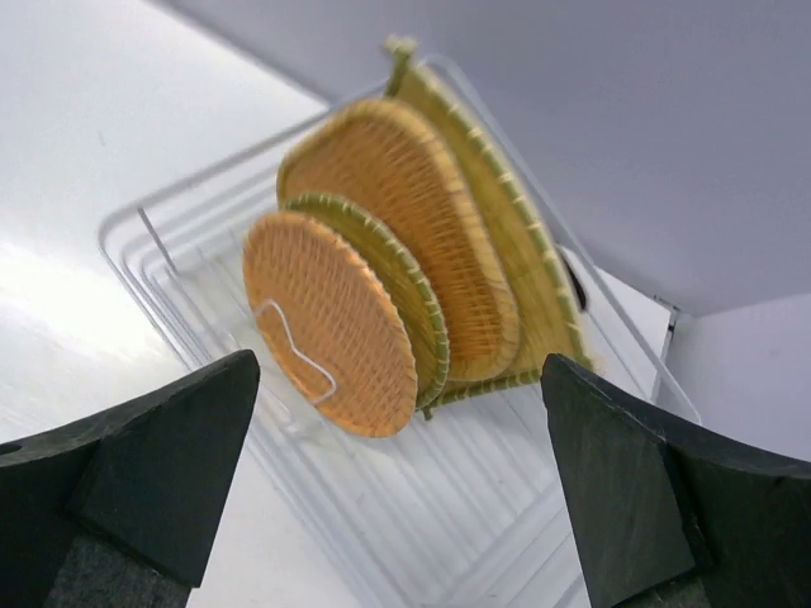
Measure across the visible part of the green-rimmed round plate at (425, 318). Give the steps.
True span ≈ 14.6 cm
Edge pixels: (319, 192), (447, 378)
Span in pixels = √((447 − 319)² + (378 − 192)²) = 226 px
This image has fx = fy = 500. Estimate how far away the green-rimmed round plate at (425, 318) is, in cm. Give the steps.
Depth = focal length × true span / span in pixels = 500 × 14.6 / 226 = 32.3 cm
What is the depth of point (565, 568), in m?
0.47
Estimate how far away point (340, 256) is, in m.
0.30
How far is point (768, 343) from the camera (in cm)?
50.4
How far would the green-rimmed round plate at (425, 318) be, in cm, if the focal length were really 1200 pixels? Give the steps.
Depth = focal length × true span / span in pixels = 1200 × 14.6 / 226 = 77.5 cm
